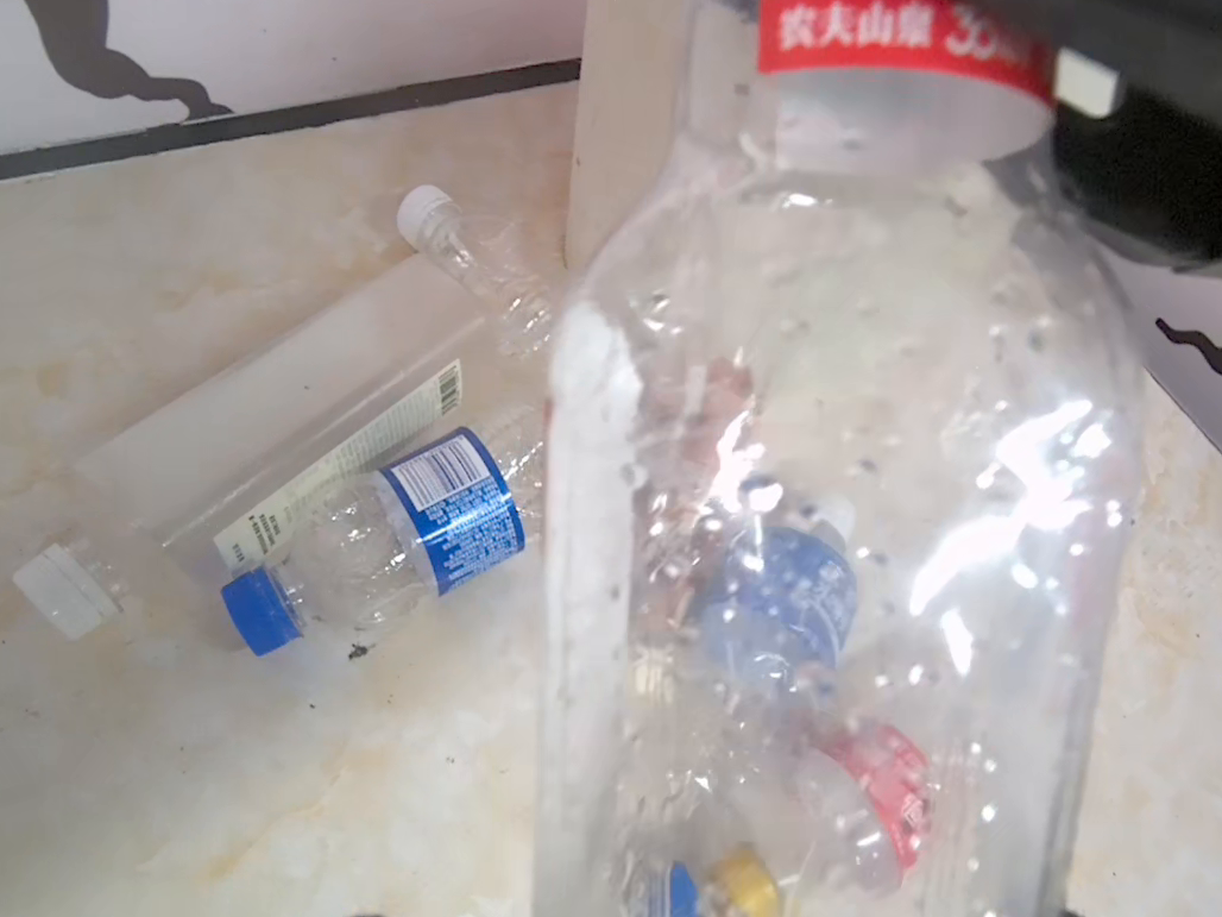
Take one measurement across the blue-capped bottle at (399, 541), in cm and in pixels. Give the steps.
Actual size ≈ 5.5 cm
Edge pixels: (362, 474), (430, 598)
Size in pixels = sqrt((430 - 362)^2 + (598 - 474)^2) = 141 px
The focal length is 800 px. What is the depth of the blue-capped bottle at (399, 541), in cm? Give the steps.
Distance from the camera = focal length * actual size / size in pixels = 800 * 5.5 / 141 = 31.2 cm
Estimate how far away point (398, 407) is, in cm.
34.7
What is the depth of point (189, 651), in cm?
32.3
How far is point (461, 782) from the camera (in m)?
0.33
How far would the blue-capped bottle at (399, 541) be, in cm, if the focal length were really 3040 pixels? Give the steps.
Distance from the camera = focal length * actual size / size in pixels = 3040 * 5.5 / 141 = 118.6 cm
